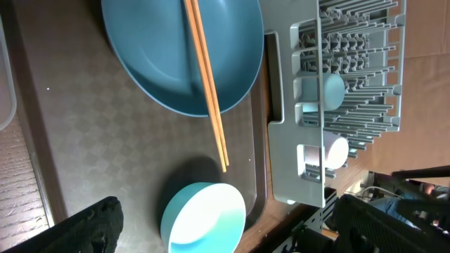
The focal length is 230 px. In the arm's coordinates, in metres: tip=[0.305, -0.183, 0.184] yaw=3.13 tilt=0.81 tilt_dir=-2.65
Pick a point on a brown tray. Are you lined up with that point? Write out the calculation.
Brown tray: at (114, 147)
Going straight down, the gripper lands at: (100, 144)
Offset right in the picture: about 0.013 m
Offset up in the picture: about -0.004 m
Picture right, in the arm's axes = (cos(yaw), sin(yaw)) = (cos(3.13), sin(3.13)) = (-1.000, 0.012)
Picture up, in the arm's axes = (-sin(yaw), cos(yaw)) = (-0.012, -1.000)
Move = offset right * picture right + offset up * picture up = 0.013 * (-1.000, 0.012) + (-0.004) * (-0.012, -1.000) = (-0.013, 0.004) m
New position = tip + move = (0.305, -0.183) + (-0.013, 0.004) = (0.292, -0.179) m
Length of the move = sqrt((-0.013)^2 + 0.004^2) = 0.014 m
Lined up (within 0.02 m)? 0.014 < 0.02, so yes
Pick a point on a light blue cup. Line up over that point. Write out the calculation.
Light blue cup: at (204, 216)
Going straight down, the gripper lands at: (100, 144)
Offset right in the picture: about 0.131 m
Offset up in the picture: about -0.121 m
Picture right, in the arm's axes = (cos(yaw), sin(yaw)) = (cos(3.13), sin(3.13)) = (-1.000, 0.012)
Picture up, in the arm's axes = (-sin(yaw), cos(yaw)) = (-0.012, -1.000)
Move = offset right * picture right + offset up * picture up = 0.131 * (-1.000, 0.012) + (-0.121) * (-0.012, -1.000) = (-0.130, 0.123) m
New position = tip + move = (0.305, -0.183) + (-0.130, 0.123) = (0.175, -0.060) m
Length of the move = sqrt((-0.130)^2 + 0.123^2) = 0.179 m
Lined up already (within 0.02 m)? 0.179 >= 0.02, so no
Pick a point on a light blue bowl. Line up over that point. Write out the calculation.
Light blue bowl: at (145, 23)
Going straight down, the gripper lands at: (100, 144)
Offset right in the picture: about 0.049 m
Offset up in the picture: about 0.131 m
Picture right, in the arm's axes = (cos(yaw), sin(yaw)) = (cos(3.13), sin(3.13)) = (-1.000, 0.012)
Picture up, in the arm's axes = (-sin(yaw), cos(yaw)) = (-0.012, -1.000)
Move = offset right * picture right + offset up * picture up = 0.049 * (-1.000, 0.012) + 0.131 * (-0.012, -1.000) = (-0.051, -0.130) m
New position = tip + move = (0.305, -0.183) + (-0.051, -0.130) = (0.254, -0.313) m
Length of the move = sqrt((-0.051)^2 + (-0.130)^2) = 0.140 m
Lined up already (within 0.02 m)? 0.140 >= 0.02, so no
